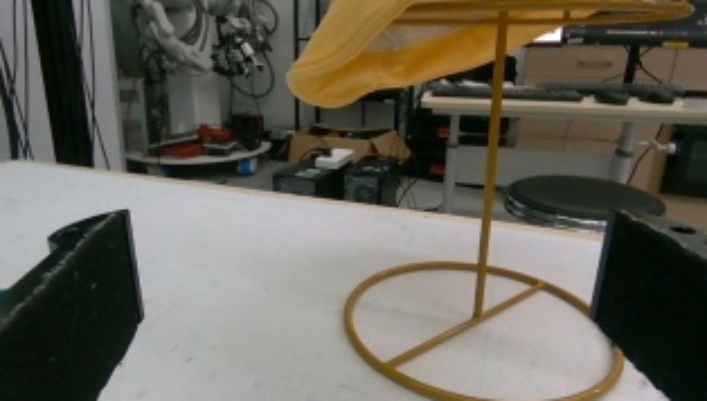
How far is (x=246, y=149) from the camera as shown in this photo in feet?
10.075

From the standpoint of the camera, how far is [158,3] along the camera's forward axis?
2618mm

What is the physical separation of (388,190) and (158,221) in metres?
1.542

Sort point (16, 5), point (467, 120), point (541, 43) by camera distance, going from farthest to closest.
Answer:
point (467, 120)
point (541, 43)
point (16, 5)

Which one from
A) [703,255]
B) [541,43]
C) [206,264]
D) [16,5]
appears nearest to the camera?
[703,255]

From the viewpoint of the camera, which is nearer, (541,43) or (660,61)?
(541,43)

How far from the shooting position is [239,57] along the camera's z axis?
297.5cm

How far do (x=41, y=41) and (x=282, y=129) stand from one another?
2.220m

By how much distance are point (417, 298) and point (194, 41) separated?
2.875 m

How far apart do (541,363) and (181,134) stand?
303.9 cm

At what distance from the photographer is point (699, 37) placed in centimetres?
153.9

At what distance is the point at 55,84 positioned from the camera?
1.351m

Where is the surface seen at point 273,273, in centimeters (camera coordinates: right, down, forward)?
(-6.0, 5.5, 36.3)

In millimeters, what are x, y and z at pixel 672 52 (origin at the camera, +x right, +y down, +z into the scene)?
(1339, -624, 2175)

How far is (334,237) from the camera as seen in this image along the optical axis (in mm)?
435

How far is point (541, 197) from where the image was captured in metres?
1.088

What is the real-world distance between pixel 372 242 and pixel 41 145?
1528 millimetres

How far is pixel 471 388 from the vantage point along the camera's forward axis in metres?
0.249

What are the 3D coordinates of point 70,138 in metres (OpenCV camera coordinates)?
(-0.850, -0.187, 1.401)

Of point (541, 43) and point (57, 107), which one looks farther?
point (541, 43)

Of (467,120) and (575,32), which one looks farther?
(467,120)

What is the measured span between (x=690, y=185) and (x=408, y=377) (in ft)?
8.050

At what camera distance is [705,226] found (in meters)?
2.237
